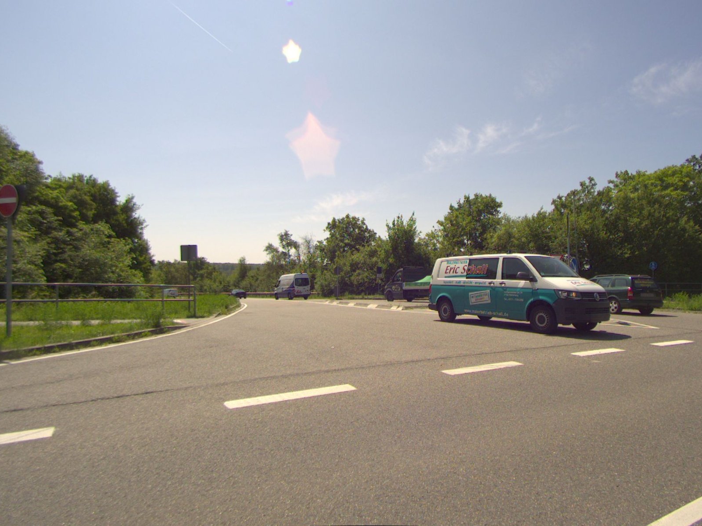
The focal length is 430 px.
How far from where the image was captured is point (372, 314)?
14.3 m

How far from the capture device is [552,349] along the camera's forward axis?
748 cm

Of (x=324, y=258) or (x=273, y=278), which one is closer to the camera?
(x=324, y=258)

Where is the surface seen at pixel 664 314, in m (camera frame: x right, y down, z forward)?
(10.58, 1.69, 14.02)

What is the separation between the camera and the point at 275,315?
14.5 m

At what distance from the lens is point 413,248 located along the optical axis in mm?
41275

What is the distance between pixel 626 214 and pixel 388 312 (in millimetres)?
29306

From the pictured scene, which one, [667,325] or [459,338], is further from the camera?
[667,325]

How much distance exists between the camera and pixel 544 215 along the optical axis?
38296mm

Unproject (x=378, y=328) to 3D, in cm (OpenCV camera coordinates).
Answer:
(68, 152, 1044)

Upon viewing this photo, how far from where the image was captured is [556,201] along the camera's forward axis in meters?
39.0

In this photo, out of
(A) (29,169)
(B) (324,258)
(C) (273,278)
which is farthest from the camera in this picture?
(C) (273,278)

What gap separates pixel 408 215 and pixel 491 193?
10.4 m

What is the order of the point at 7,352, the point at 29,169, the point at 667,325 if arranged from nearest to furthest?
the point at 7,352
the point at 667,325
the point at 29,169

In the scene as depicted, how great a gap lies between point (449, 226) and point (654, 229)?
1703 cm

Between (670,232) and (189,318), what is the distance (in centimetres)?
3603

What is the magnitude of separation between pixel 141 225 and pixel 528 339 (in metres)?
41.7

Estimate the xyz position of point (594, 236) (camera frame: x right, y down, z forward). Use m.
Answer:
(19.41, -2.07, 33.49)

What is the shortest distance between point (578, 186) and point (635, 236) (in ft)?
28.8

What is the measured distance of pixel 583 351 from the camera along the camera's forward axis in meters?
7.32

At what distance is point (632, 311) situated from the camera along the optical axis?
50.7 ft

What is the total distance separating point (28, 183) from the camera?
30.1 metres

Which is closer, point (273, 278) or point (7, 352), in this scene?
point (7, 352)
